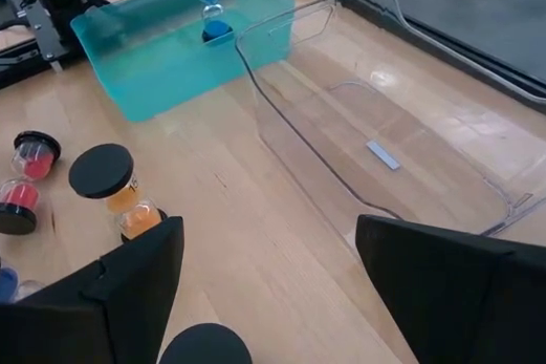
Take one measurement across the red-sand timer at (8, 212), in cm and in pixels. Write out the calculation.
True span ≈ 5.2 cm
Edges: (6, 233), (12, 179)
Apparent span = √((12 − 6)² + (233 − 179)²) = 54 px
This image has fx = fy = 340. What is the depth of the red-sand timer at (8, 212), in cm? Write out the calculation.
Distance from the camera = focal length × true span / apparent span = 340 × 5.2 / 54 = 32.7 cm
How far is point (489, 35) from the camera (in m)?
1.746
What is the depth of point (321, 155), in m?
0.354
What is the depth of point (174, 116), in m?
0.418
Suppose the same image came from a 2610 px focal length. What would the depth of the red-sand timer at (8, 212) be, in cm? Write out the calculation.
Distance from the camera = focal length × true span / apparent span = 2610 × 5.2 / 54 = 251.3 cm
